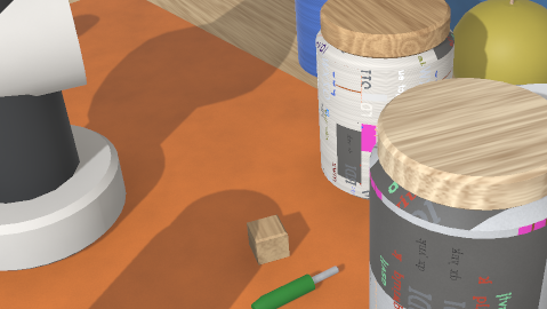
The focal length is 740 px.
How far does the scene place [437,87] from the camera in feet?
1.002

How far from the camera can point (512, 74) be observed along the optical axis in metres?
0.510

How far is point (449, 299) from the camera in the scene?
28.4 centimetres

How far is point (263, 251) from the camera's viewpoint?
428mm

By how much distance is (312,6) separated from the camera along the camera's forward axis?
577mm

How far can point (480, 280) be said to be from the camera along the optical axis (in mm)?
275

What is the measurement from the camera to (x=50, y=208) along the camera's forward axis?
434 mm

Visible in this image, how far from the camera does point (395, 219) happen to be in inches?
11.03
